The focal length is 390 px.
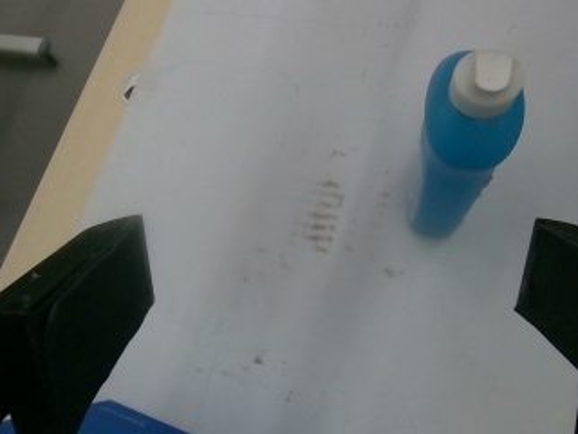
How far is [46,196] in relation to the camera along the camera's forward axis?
18.98 inches

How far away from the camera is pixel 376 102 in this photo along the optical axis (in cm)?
40.8

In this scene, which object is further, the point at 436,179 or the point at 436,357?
the point at 436,357

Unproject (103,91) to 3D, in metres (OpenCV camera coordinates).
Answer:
(-0.240, -0.163, 0.510)

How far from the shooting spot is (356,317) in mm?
352

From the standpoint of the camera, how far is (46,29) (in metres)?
1.545

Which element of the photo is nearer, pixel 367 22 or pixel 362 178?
pixel 362 178

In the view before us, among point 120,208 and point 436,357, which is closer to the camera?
point 436,357

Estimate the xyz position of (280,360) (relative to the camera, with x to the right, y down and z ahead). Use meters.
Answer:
(-0.007, 0.130, 0.354)

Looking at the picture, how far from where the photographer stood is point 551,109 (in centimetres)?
37.0

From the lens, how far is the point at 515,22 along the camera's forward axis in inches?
15.85

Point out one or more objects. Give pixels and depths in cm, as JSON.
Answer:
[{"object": "bottle", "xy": [463, 143], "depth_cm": 21.0}]

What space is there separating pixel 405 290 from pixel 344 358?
82mm

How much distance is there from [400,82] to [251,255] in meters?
0.237

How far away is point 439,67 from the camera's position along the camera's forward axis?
23.1cm

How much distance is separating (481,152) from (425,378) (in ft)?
0.682

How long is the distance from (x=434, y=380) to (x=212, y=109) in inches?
13.93

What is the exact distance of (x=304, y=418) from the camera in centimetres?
33.7
